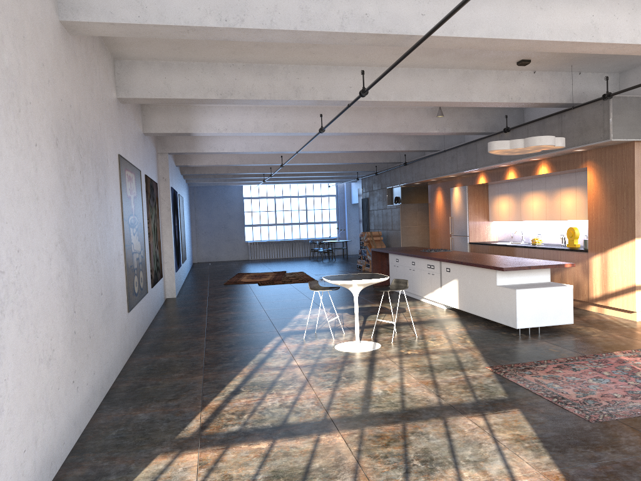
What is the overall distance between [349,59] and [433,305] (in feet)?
16.4

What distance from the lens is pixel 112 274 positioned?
21.2 feet

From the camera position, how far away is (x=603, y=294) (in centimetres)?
905

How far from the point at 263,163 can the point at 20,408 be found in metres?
13.7

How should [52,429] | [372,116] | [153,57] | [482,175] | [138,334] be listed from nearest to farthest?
[52,429] → [153,57] → [138,334] → [372,116] → [482,175]

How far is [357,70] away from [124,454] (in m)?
6.09

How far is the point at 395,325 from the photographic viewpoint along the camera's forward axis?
882 cm

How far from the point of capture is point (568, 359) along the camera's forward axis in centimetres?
640

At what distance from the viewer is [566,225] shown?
440 inches

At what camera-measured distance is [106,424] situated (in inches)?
192

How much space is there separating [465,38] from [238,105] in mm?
6013

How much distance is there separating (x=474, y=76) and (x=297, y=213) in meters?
19.1

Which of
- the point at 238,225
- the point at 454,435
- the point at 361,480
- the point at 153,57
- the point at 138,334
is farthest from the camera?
the point at 238,225

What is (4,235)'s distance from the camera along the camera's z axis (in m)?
3.18

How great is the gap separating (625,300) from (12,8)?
8507mm

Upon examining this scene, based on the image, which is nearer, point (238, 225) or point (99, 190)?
point (99, 190)

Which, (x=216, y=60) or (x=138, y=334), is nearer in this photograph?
(x=216, y=60)

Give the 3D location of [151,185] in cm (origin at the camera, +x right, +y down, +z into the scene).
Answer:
(-392, -136, 1129)

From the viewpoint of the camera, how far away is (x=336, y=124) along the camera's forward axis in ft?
36.4

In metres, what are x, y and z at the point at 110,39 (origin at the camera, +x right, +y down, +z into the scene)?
(-2.78, -2.54, 6.60)

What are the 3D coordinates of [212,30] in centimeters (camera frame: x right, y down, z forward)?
(-119, -201, 501)

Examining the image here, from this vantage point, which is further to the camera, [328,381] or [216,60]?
[216,60]

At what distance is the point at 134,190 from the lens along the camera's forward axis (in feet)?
28.5
